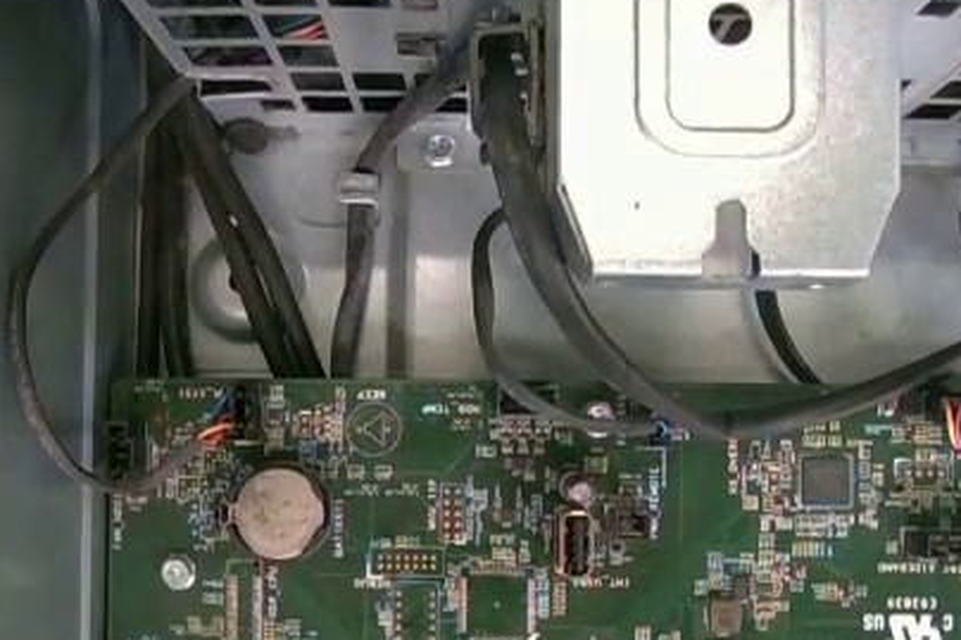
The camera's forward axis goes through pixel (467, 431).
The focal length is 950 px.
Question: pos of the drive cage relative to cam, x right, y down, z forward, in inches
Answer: (1.5, -2.0, 5.2)

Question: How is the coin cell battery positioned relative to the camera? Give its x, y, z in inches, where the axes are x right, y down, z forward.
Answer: (-1.6, 0.7, 8.2)

